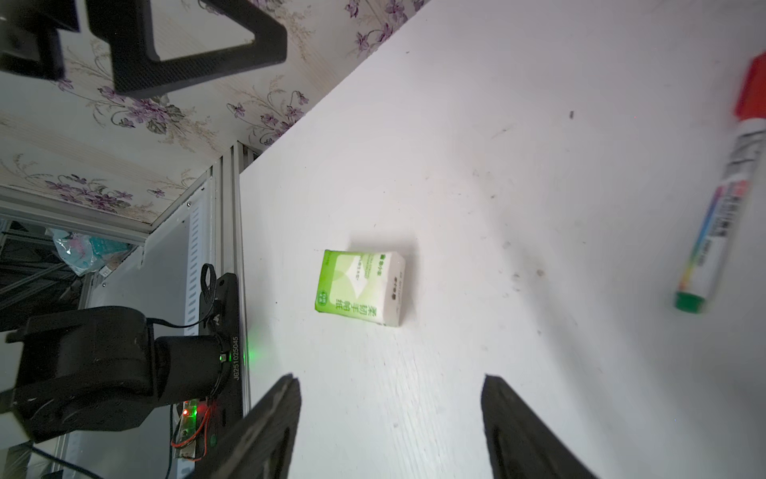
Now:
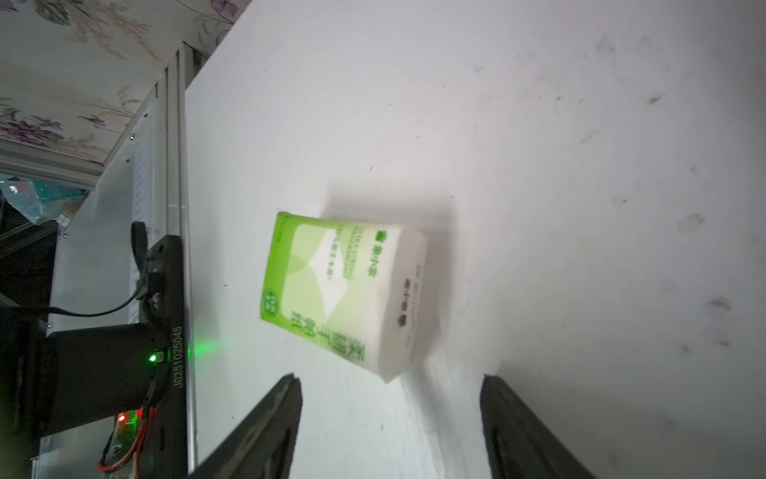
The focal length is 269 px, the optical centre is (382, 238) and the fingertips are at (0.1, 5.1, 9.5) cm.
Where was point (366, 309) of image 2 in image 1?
[376, 291]
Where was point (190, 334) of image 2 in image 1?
[245, 341]
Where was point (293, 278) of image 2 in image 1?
[336, 282]
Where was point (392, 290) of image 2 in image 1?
[388, 281]
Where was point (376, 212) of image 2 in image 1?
[378, 248]
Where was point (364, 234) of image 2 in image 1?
[374, 256]
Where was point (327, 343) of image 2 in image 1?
[356, 311]
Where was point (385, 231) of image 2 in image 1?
[384, 254]
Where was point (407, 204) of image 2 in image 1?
[395, 243]
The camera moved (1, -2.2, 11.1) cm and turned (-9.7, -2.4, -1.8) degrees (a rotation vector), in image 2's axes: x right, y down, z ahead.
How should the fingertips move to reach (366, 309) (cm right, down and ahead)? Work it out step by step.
In image 1: (376, 291)
Lens distortion: small
Corrected for the turn = (376, 291) rotated by (9.7, 2.4, 1.8) degrees = (386, 245)
Parallax in y = 245 - 309 = -64 px
Pixels from centre = 245 - 238 = 7 px
Depth = (focal length * move down - pixels from centre * move ahead) / parallax = (269 * (-2.2) - 7 * 11.1) / (-64) = (-591.8 - 77.7) / (-64) = -669.5 / (-64) = 10.5 cm
Right of the camera ≈ -0.6 cm
Down from the camera ≈ 2.6 cm
Offset = (right, down, depth) - fingertips = (-0.6, 2.6, 10.5) - (0.1, 5.1, 9.5) = (-0.7, -2.5, 1.0) cm
Would closing now pinch that exact spot? no
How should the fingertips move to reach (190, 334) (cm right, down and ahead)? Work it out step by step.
In image 1: (245, 341)
Lens distortion: small
Corrected for the turn = (245, 341) rotated by (9.7, 2.4, 1.8) degrees = (263, 286)
Parallax in x = 263 - 190 = 73 px
Pixels from centre = 263 - 382 = -119 px
Depth = (focal length * move right - pixels from centre * move ahead) / parallax = (269 * 1 - (-119) * 11.1) / 73 = (269 - (-1320.9)) / 73 = 1589.9 / 73 = 21.8 cm
Right of the camera ≈ -15.6 cm
Down from the camera ≈ 7.3 cm
Offset = (right, down, depth) - fingertips = (-15.6, 7.3, 21.8) - (0.1, 5.1, 9.5) = (-15.7, 2.2, 12.3) cm
Would closing now pinch that exact spot? no
